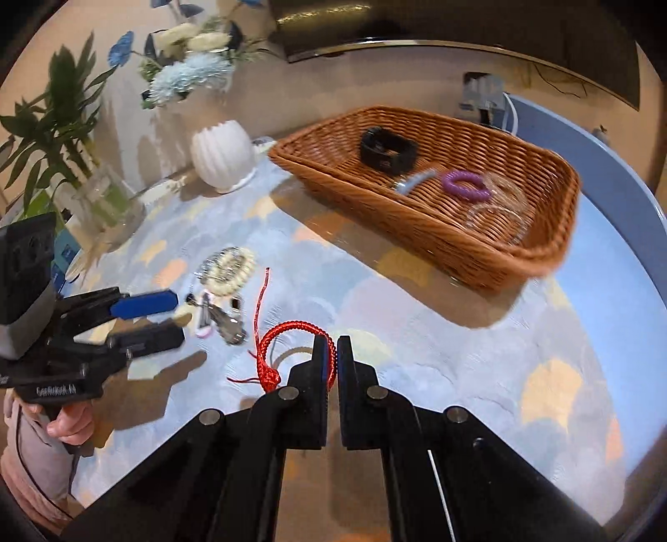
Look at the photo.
Query: depth check: the surface at (307, 397) vs the surface at (425, 297), which is farther
Result: The surface at (425, 297).
Query: depth check: the surface at (202, 212) vs the surface at (223, 346), which is farther
Result: The surface at (202, 212).
Query: depth check: the surface at (119, 270) vs the surface at (340, 229), which is farther
Result: The surface at (119, 270).
Query: Could you estimate how far the surface at (241, 333) is from the camera? No need to be exact.
Result: 191 millimetres.
Query: Give the 3D distance separating the surface at (425, 297) and the surface at (241, 333). No need to be exact.
Result: 143 millimetres.
